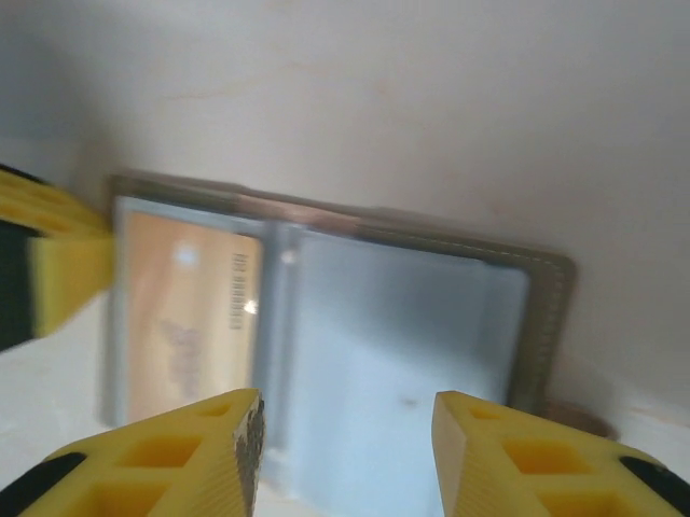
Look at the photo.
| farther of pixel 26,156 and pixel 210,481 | pixel 26,156 |
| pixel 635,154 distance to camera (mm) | 98 |
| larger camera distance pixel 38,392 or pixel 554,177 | pixel 38,392 |
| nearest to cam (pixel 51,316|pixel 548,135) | pixel 548,135 |
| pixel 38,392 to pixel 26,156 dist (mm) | 114 |
